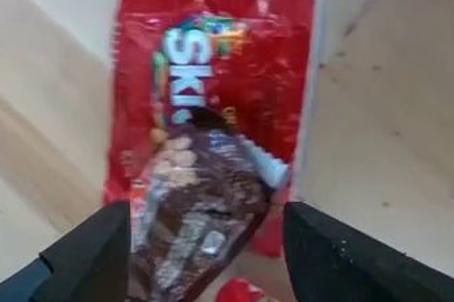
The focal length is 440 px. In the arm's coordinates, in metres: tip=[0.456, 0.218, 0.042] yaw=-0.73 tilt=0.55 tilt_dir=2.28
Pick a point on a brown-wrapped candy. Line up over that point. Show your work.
Brown-wrapped candy: at (198, 220)
Spot straight below the gripper: (249, 198)
Error right in the picture ≈ -0.017 m
Error up in the picture ≈ -0.011 m
Picture right, in the arm's axes = (cos(yaw), sin(yaw)) = (cos(-0.73), sin(-0.73)) = (0.745, -0.667)
Picture up, in the arm's axes = (-sin(yaw), cos(yaw)) = (0.667, 0.745)
Move = error right * picture right + error up * picture up = -0.017 * (0.745, -0.667) + (-0.011) * (0.667, 0.745) = (-0.020, 0.003) m
New position = tip + move = (0.456, 0.218) + (-0.020, 0.003) = (0.436, 0.221) m
Length of the move = sqrt((-0.020)^2 + 0.003^2) = 0.02022 m
Already lined up (within 0.02 m)? 0.02022 >= 0.02, so no
